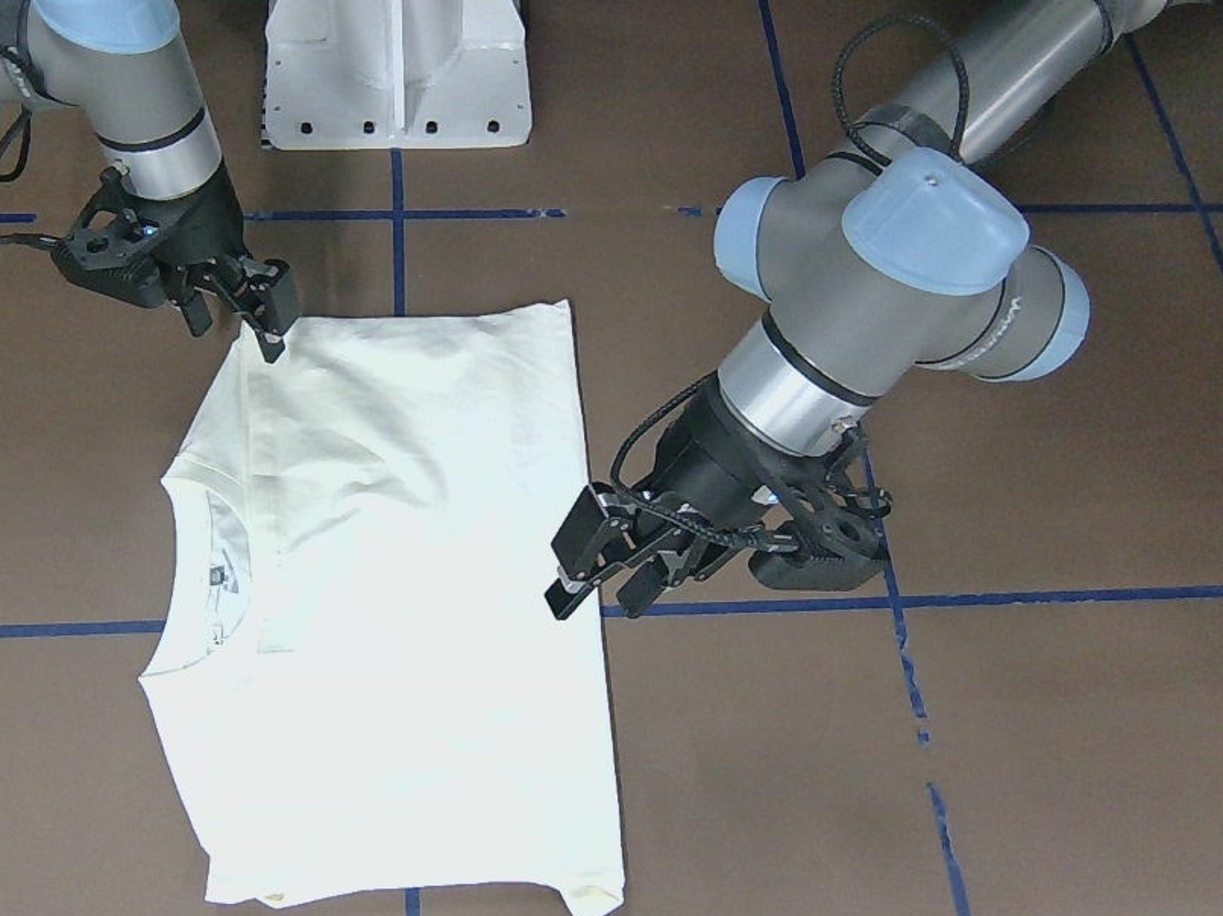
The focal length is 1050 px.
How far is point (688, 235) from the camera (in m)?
1.006
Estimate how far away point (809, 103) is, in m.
1.078
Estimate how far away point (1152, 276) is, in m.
1.015
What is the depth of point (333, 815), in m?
0.765
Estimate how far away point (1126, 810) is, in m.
0.796
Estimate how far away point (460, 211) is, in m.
1.007
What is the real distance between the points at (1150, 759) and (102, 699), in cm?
81.0
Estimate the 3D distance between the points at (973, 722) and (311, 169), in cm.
76.3
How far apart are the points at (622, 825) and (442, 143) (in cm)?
65.3
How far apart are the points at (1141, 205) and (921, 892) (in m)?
0.734
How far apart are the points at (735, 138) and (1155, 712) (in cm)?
64.2
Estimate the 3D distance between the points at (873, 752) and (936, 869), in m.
0.091
